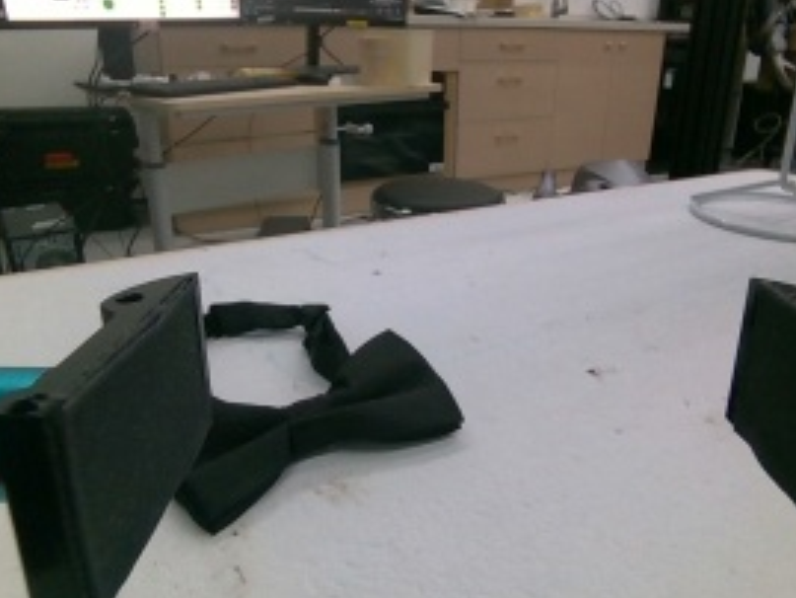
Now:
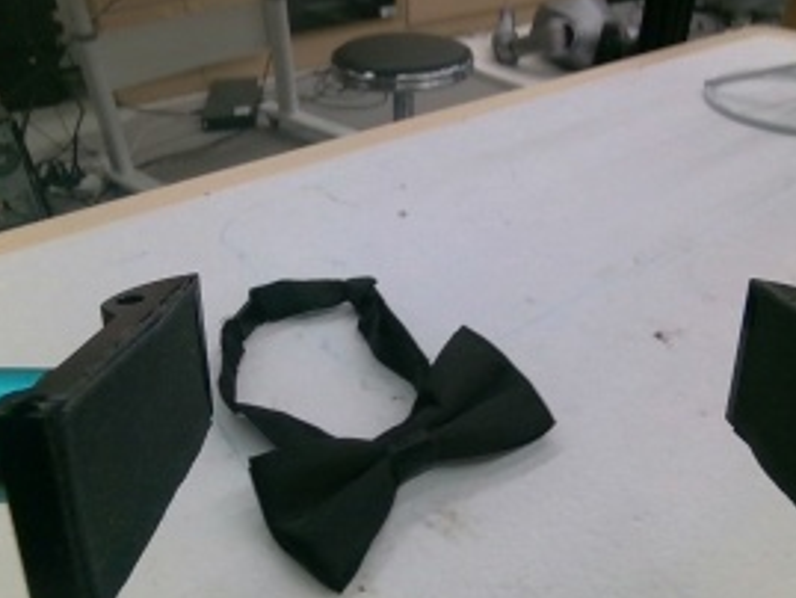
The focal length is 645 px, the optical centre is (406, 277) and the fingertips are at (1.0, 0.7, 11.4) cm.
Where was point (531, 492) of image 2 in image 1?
[426, 476]
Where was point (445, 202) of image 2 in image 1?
[419, 267]
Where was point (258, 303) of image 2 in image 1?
[218, 318]
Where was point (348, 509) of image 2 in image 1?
[235, 465]
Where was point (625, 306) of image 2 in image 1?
[565, 348]
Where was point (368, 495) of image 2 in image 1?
[259, 456]
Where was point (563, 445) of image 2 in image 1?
[470, 444]
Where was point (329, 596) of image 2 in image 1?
[202, 536]
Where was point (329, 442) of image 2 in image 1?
[234, 410]
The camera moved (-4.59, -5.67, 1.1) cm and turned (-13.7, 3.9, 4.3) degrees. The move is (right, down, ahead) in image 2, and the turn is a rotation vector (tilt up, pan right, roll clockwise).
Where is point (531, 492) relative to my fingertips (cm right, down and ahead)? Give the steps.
Same point in image 1: (426, 476)
Lens distortion: small
Corrected for the turn = (426, 476) rotated by (13.7, -3.9, -4.3) degrees = (391, 316)
Shift in y = 316 − 492 = -176 px
Pixels from centre = 316 − 277 = 39 px
Depth = (focal length × move down − pixels from centre × move ahead) ÷ shift = (645 × (-5.67) − 39 × 1.1) ÷ (-176) = (-3657.15 − 42.9) ÷ (-176) = -3700.05 ÷ (-176) = 21.0 cm
Right of the camera = (x − centre x) × depth ÷ focal length = (531 − 406) × 21.0 ÷ 645 = 4.1 cm
Down from the camera = (y − centre y) × depth ÷ focal length = (492 − 277) × 21.0 ÷ 645 = 7.0 cm
Offset = (right, down, depth) − fingertips = (4.1, 7.0, 21.0) − (1.0, 0.7, 11.4) = (3.1, 6.3, 9.6) cm
Between the fingers? no
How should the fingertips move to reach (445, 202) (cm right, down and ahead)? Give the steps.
Same point in image 1: (419, 267)
Lens distortion: small
Corrected for the turn = (419, 267) rotated by (13.7, -3.9, -4.3) degrees = (368, 110)
Shift in y = 110 − 202 = -92 px
Pixels from centre = 110 − 277 = -167 px
Depth = (focal length × move down − pixels from centre × move ahead) ÷ shift = (645 × (-5.67) − (-167) × 1.1) ÷ (-92) = (-3657.15 − (-183.7)) ÷ (-92) = -3473.45 ÷ (-92) = 37.8 cm
Right of the camera = (x − centre x) × depth ÷ focal length = (445 − 406) × 37.8 ÷ 645 = 2.3 cm
Down from the camera = (y − centre y) × depth ÷ focal length = (202 − 277) × 37.8 ÷ 645 = -4.4 cm
Offset = (right, down, depth) − fingertips = (2.3, -4.4, 37.8) − (1.0, 0.7, 11.4) = (1.3, -5.1, 26.4) cm
Between the fingers? no
